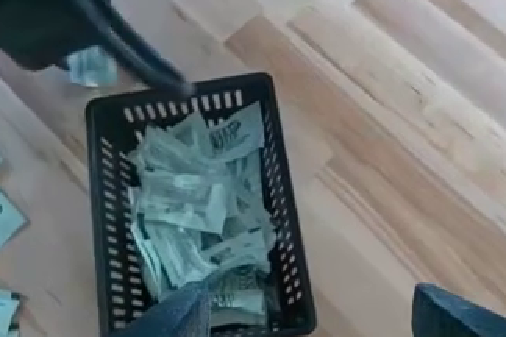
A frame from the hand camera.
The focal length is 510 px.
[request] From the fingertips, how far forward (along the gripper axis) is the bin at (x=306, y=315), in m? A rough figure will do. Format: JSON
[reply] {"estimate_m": 0.14}
